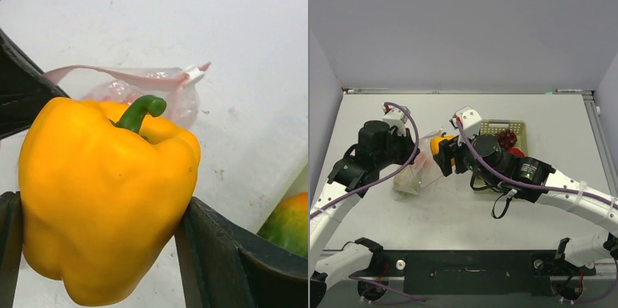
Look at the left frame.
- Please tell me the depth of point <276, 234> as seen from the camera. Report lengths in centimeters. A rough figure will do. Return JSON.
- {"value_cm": 41}
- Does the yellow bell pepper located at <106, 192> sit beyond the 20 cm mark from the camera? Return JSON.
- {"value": false}
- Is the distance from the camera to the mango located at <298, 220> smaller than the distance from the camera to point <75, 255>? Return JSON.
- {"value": false}
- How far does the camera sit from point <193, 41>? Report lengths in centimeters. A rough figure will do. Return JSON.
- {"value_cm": 58}
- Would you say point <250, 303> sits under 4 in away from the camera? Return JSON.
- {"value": true}
